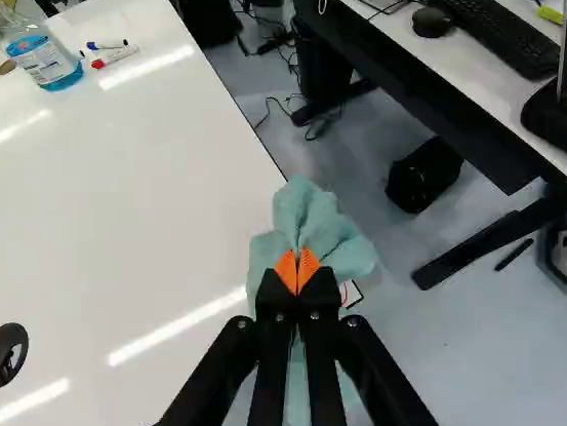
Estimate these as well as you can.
Find the distance between the upright spray bottle near (45, 64) and the camera.
The depth is 0.568 m.
Roughly how far is the upright spray bottle near (45, 64) from the bench near (142, 209) in the actual scene?
Just about 0.471 m.
Estimate how far from the lens the spot at (537, 51) is.
I'd estimate 0.384 m.
Am I right that the spot at (313, 8) is closer to the camera than the spot at (245, 185), or not? Answer yes or no.
No
Depth estimate for the bench near (142, 209), please.
It's about 0.424 m away.
